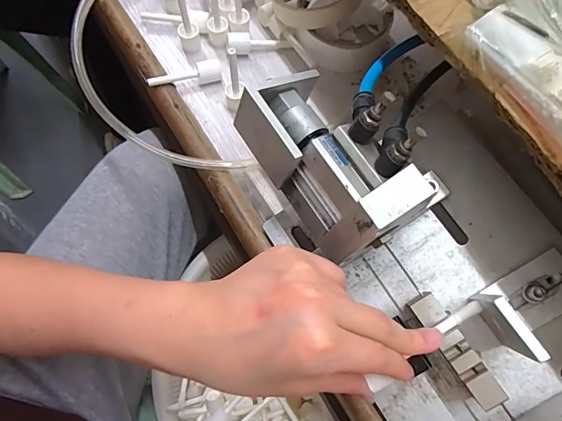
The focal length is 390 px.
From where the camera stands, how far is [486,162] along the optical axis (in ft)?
0.901

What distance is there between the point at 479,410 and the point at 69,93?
1193mm

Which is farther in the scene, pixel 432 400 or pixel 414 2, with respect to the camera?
pixel 432 400

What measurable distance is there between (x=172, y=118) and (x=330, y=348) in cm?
25.4

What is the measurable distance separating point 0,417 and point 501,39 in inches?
16.85

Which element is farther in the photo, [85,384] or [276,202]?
[85,384]

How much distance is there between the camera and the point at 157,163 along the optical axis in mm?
410

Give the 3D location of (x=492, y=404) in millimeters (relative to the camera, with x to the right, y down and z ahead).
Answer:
(118, 109, 215)

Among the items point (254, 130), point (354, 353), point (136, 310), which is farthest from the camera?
point (254, 130)

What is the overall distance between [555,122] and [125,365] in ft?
1.416

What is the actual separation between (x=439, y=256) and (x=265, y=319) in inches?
5.75

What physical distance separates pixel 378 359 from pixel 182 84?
29.1cm

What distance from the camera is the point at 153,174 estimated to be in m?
0.407

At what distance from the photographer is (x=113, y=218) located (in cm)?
38.8

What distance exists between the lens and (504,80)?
196 millimetres

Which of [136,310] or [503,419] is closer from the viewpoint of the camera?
[136,310]

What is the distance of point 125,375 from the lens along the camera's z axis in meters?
0.420

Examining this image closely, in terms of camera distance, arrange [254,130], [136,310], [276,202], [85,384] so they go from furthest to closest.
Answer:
[85,384] > [276,202] > [254,130] > [136,310]

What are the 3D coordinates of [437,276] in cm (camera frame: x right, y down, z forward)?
(10.6, 4.6, 26.4)

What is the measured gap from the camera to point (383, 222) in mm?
214

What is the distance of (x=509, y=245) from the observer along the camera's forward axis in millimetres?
258

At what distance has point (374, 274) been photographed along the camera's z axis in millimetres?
275

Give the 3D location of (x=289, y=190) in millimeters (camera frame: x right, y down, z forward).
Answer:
(5, -13, 264)
